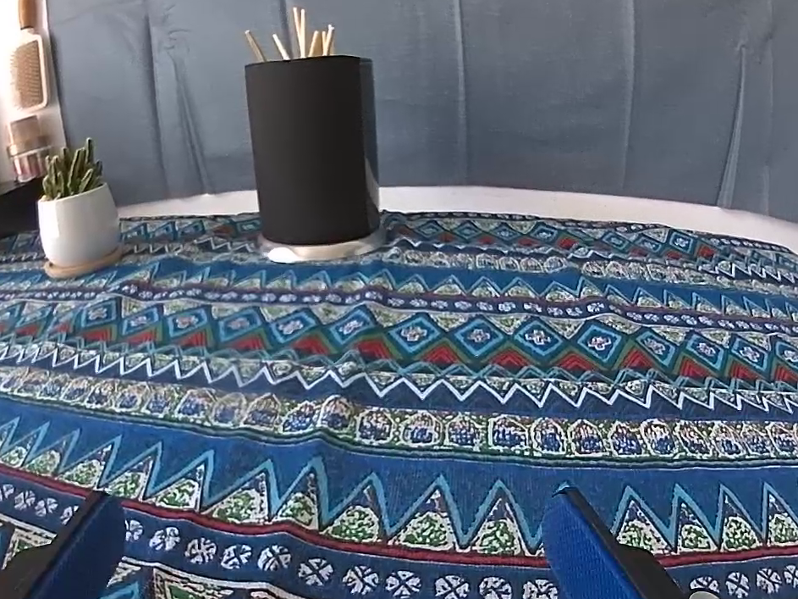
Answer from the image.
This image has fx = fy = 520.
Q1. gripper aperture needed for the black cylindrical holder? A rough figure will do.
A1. 99 mm.

